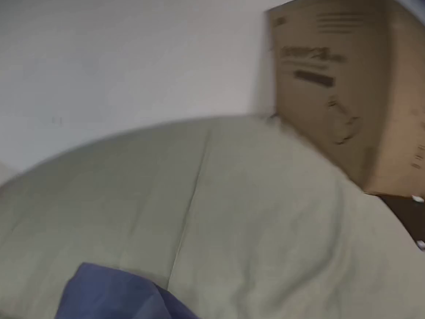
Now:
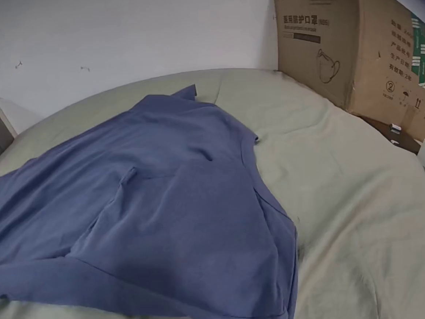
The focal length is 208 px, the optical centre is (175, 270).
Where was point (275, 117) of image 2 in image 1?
[272, 248]
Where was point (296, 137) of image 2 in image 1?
[295, 308]
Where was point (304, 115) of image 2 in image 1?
[315, 231]
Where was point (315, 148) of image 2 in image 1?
out of view
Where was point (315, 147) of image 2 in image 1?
out of view
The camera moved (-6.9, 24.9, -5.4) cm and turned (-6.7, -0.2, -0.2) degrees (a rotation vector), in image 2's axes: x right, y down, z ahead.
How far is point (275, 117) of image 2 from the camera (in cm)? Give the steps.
Same point in image 1: (272, 248)
Lens distortion: too large to triangulate
Depth ≈ 31.6 cm
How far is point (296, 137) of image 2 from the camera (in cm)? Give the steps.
Same point in image 1: (295, 308)
Lens distortion: too large to triangulate
Depth ≈ 27.3 cm
